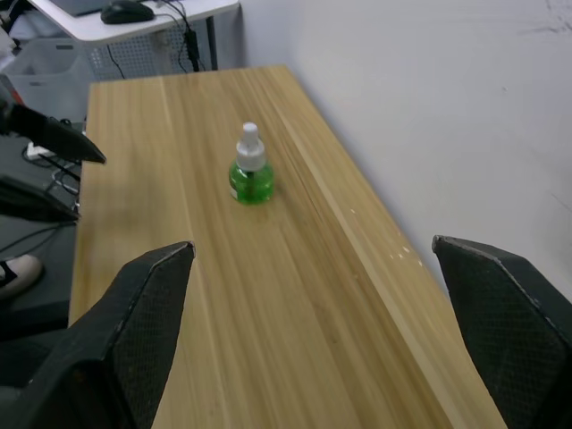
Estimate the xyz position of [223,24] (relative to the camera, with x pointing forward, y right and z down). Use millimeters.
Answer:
(884, -159, -476)

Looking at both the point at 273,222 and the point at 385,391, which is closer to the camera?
the point at 385,391

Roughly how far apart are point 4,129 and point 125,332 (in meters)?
0.295

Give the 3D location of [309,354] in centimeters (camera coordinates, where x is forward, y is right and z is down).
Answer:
(26.3, 1.7, 10.7)

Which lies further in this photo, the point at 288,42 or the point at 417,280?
the point at 288,42

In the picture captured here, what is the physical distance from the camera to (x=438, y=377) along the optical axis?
26.1 centimetres

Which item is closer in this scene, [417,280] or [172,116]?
[417,280]

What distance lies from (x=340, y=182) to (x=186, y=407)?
0.847ft

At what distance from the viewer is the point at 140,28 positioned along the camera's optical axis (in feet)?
2.344

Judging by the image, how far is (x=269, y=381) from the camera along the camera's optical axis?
248mm

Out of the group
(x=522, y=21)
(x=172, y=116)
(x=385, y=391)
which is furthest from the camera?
(x=172, y=116)

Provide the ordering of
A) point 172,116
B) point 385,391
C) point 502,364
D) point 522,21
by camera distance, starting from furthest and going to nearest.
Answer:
point 172,116
point 385,391
point 522,21
point 502,364

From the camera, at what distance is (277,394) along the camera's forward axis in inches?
9.57

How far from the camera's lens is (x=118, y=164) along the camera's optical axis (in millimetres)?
374

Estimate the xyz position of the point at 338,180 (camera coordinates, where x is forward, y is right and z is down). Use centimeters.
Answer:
(39.0, 5.7, -3.4)

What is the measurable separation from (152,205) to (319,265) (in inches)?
6.75

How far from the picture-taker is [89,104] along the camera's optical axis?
0.442m

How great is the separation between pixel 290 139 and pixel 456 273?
0.358m

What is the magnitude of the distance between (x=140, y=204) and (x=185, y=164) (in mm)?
69

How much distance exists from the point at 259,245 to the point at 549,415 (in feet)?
0.893

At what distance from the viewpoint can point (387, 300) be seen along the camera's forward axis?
29.9 centimetres

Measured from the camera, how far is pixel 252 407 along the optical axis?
23.6cm

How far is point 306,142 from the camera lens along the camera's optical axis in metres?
0.429
